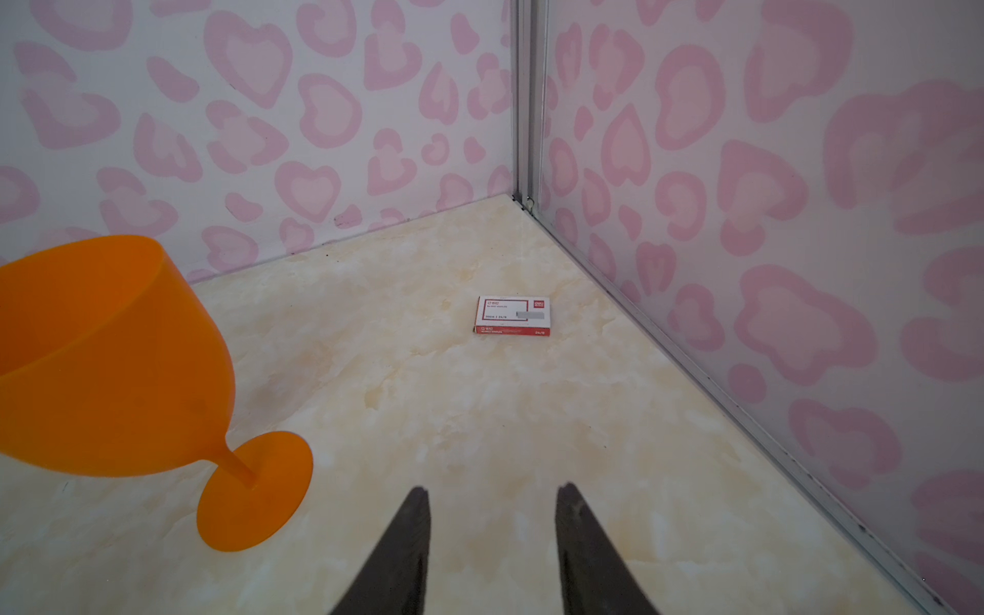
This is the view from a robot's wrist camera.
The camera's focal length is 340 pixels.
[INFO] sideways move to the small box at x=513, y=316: right by 26mm
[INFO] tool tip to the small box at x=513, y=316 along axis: 223mm
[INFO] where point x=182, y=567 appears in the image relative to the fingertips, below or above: below
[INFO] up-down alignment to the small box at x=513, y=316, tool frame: down by 63mm
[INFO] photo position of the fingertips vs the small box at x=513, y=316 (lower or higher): lower
